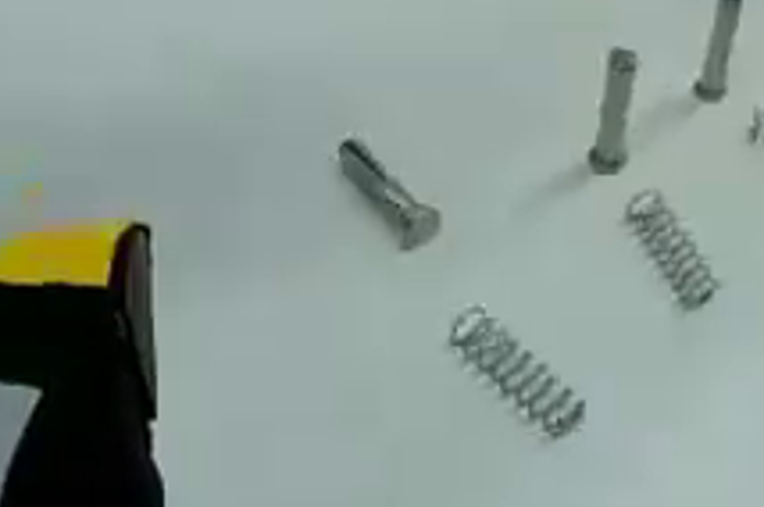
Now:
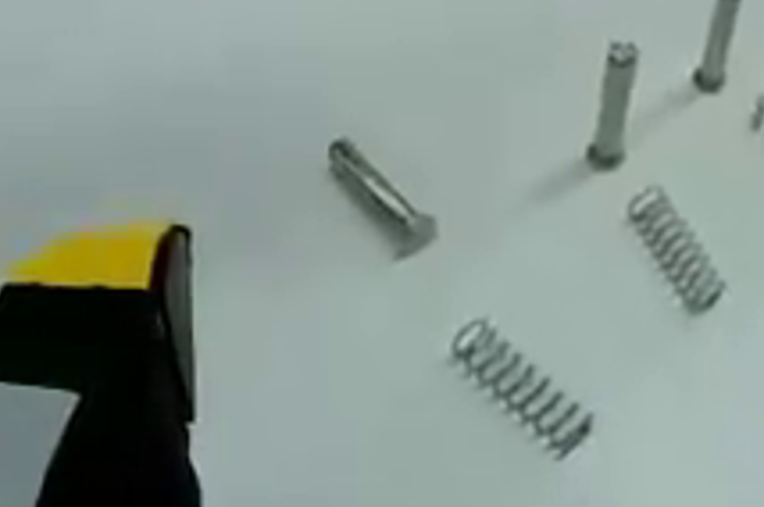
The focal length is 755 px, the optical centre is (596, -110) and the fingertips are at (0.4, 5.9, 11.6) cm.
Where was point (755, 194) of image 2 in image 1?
[751, 200]
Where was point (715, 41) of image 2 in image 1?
[715, 52]
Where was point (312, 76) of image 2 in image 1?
[319, 81]
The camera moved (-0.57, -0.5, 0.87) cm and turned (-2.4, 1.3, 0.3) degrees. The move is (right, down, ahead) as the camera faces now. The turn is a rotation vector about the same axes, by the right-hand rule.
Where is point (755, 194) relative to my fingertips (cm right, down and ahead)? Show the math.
Match in image 1: (751, 200)
Lens distortion: too large to triangulate
Depth ≈ 29.4 cm
Right of the camera ≈ 6.6 cm
Down from the camera ≈ 12.8 cm
From the fingertips = (right, down, depth) - fingertips = (6.6, 12.8, 29.4) - (0.4, 5.9, 11.6) = (6.2, 6.9, 17.8) cm
If I closed now, would that point be between the fingertips? no
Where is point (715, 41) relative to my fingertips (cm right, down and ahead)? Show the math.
Match in image 1: (715, 52)
Lens distortion: too large to triangulate
Depth ≈ 34.7 cm
Right of the camera ≈ 5.6 cm
Down from the camera ≈ 7.1 cm
From the fingertips = (right, down, depth) - fingertips = (5.6, 7.1, 34.7) - (0.4, 5.9, 11.6) = (5.2, 1.2, 23.1) cm
If I closed now, would that point be between the fingertips? no
